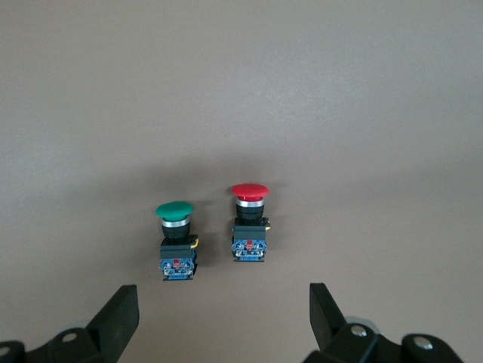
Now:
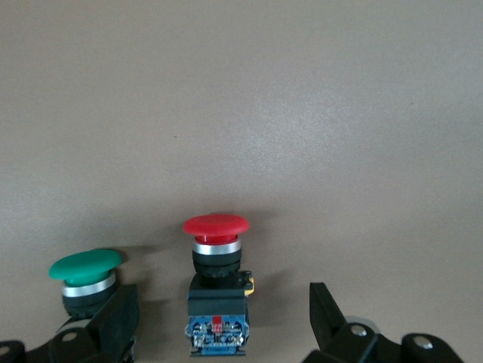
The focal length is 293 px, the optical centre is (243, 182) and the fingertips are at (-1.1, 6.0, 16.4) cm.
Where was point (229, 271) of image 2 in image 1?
[257, 216]
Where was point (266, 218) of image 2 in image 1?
[278, 186]
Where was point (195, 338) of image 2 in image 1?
[237, 251]
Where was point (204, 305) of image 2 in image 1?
[242, 234]
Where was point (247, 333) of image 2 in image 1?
[266, 250]
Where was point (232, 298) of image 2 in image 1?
[258, 231]
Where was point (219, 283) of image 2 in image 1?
[250, 222]
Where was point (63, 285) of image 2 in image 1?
[162, 219]
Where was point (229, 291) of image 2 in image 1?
[256, 227]
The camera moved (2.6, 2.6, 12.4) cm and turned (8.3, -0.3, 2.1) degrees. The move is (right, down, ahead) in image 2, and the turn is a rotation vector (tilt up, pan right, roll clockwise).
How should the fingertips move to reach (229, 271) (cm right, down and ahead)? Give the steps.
Match in image 1: (257, 216)
Lens distortion: small
With the camera's turn undone = (257, 216) rotated by (-8.3, 0.3, -2.1) degrees = (261, 259)
Disparity in x = 261 - 229 = 32 px
Pixels from centre = 261 - 243 = 18 px
Depth = (focal length × move right - pixels from centre × move ahead) / disparity = (293 × 2.6 - 18 × 12.4) / 32 = (761.8 - 223.2) / 32 = 538.6 / 32 = 16.8 cm
Right of the camera = (x - centre x) × depth / focal length = (229 - 243) × 16.8 / 293 = -0.8 cm
Down from the camera = (y - centre y) × depth / focal length = (271 - 182) × 16.8 / 293 = 5.1 cm
From the fingertips = (right, down, depth) - fingertips = (-0.8, 5.1, 16.8) - (-1.1, 6.0, 16.4) = (0.3, -0.9, 0.4) cm
Is that point where the fingertips would close? maybe
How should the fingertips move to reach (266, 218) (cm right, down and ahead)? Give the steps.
Match in image 1: (278, 186)
Lens distortion: small
With the camera's turn undone = (278, 186) rotated by (-8.3, 0.3, -2.1) degrees = (281, 228)
Disparity in x = 281 - 266 = 15 px
Pixels from centre = 281 - 243 = 38 px
Depth = (focal length × move right - pixels from centre × move ahead) / disparity = (293 × 2.6 - 38 × 12.4) / 15 = (761.8 - 471.2) / 15 = 290.6 / 15 = 19.4 cm
Right of the camera = (x - centre x) × depth / focal length = (266 - 243) × 19.4 / 293 = 1.5 cm
Down from the camera = (y - centre y) × depth / focal length = (218 - 182) × 19.4 / 293 = 2.4 cm
From the fingertips = (right, down, depth) - fingertips = (1.5, 2.4, 19.4) - (-1.1, 6.0, 16.4) = (2.6, -3.6, 3.0) cm
Is that point where the fingertips would close? no
